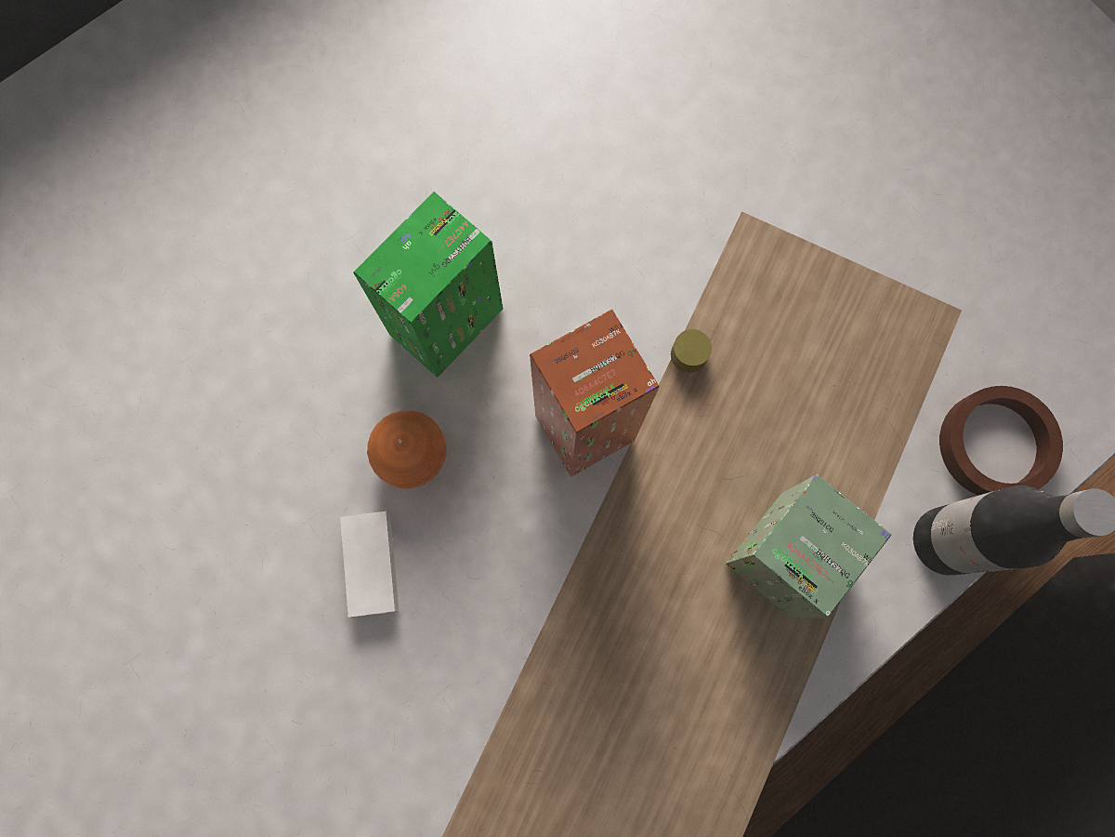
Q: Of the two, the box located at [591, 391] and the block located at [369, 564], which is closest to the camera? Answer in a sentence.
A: Looking at the box located at [591, 391] and the block located at [369, 564], the camera sits closer to the box.
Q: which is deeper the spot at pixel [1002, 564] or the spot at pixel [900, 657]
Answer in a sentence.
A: Between the spot at pixel [900, 657] and the spot at pixel [1002, 564], the one that lies farther from the camera is the spot at pixel [900, 657].
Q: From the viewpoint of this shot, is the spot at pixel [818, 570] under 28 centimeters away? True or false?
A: False.
